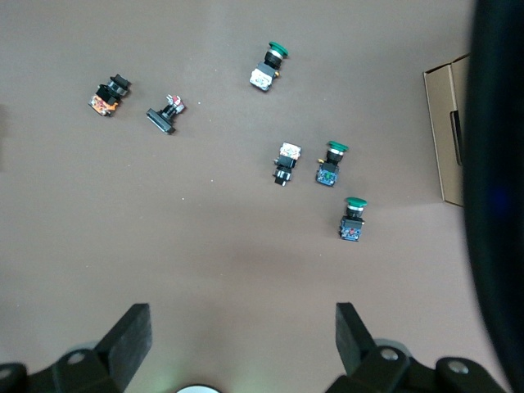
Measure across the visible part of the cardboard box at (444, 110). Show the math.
Real span ≈ 22.6 cm
Edge pixels: (441, 191), (446, 64)
Apparent span = sqrt((446 - 441)^2 + (191 - 64)^2) = 127 px
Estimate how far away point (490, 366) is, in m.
0.654
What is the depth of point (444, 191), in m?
0.590
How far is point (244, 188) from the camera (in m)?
0.609
